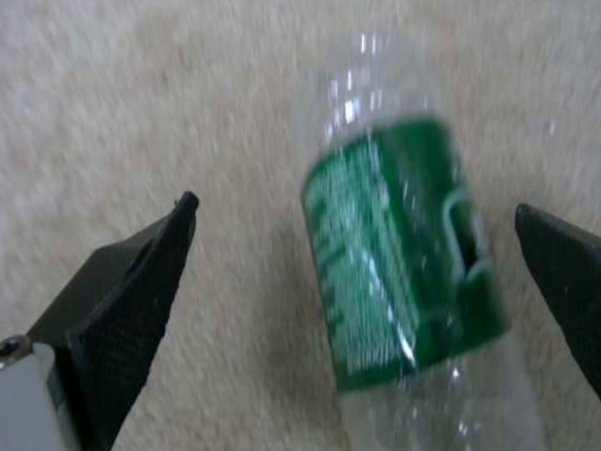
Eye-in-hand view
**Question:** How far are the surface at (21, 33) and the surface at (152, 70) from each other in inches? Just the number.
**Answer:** 3.0

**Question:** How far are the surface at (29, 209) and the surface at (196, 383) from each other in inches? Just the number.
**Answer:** 3.9

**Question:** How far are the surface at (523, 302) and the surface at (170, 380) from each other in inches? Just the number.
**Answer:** 5.3

